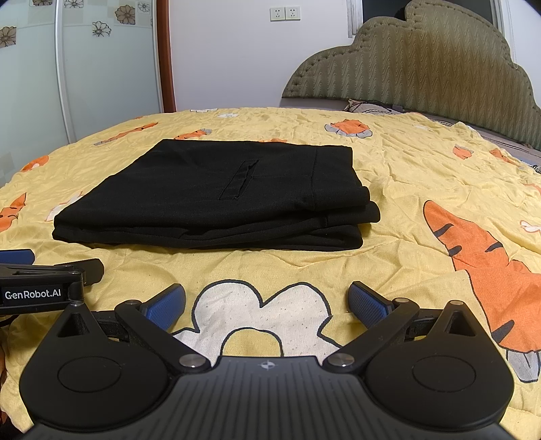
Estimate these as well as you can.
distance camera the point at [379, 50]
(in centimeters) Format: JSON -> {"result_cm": 102.5}
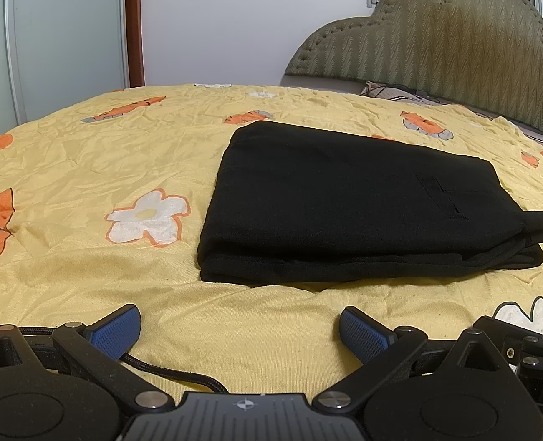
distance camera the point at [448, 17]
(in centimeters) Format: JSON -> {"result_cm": 107.6}
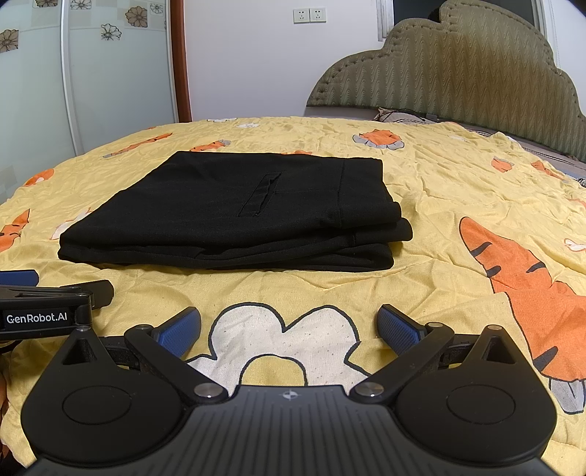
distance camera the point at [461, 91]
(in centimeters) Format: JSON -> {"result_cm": 104.9}
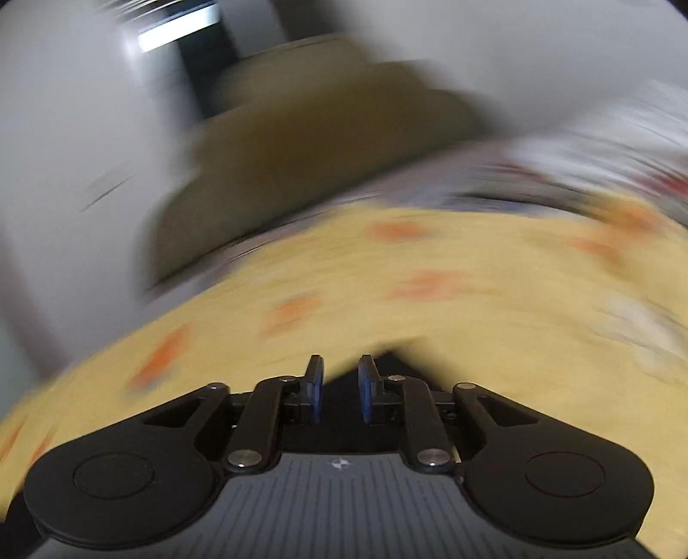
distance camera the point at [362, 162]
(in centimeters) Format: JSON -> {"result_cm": 139.4}
